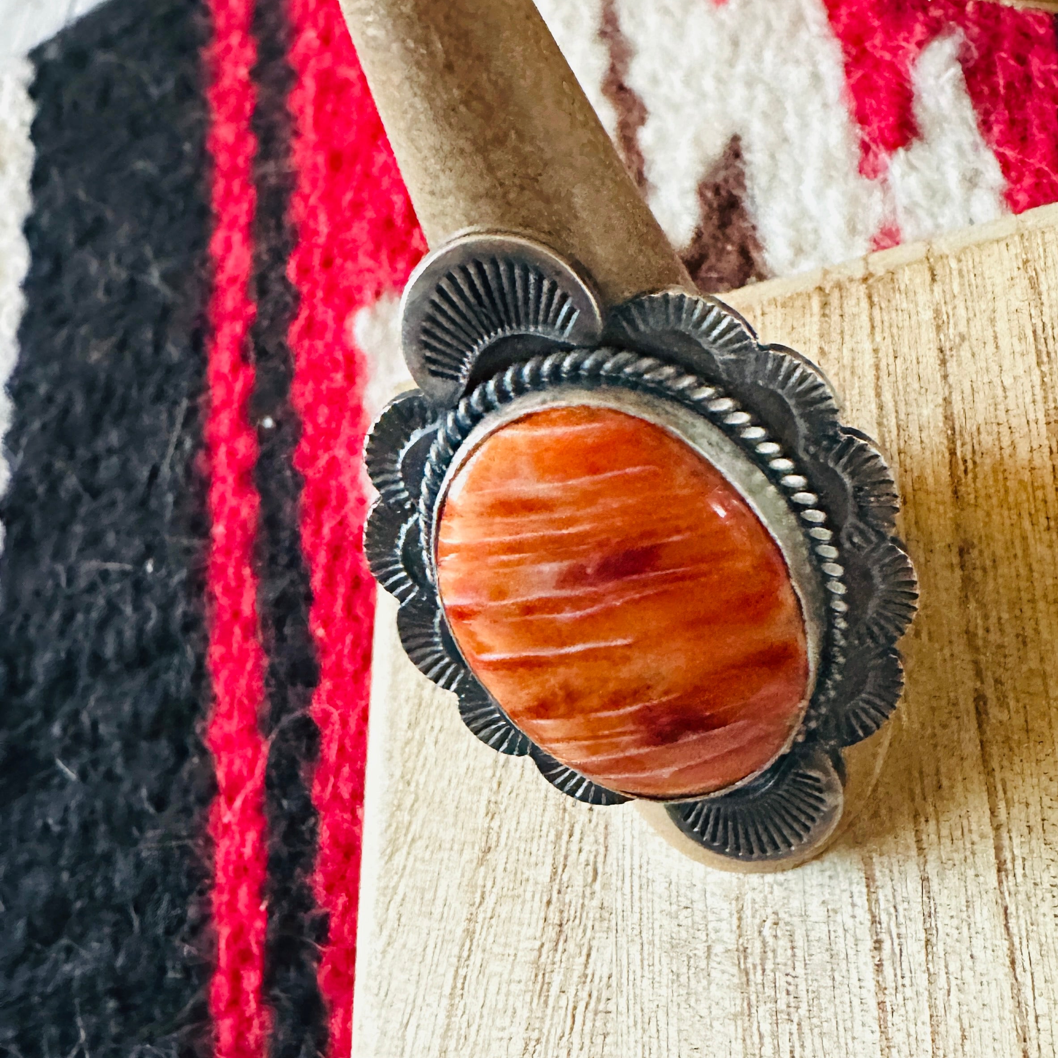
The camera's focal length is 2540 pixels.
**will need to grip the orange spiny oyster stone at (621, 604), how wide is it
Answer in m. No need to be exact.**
~0.02 m.

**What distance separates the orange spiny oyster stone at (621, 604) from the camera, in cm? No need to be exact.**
~15 cm.

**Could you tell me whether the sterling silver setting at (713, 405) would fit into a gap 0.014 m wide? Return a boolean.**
False

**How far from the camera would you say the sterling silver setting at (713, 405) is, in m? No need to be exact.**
~0.15 m.

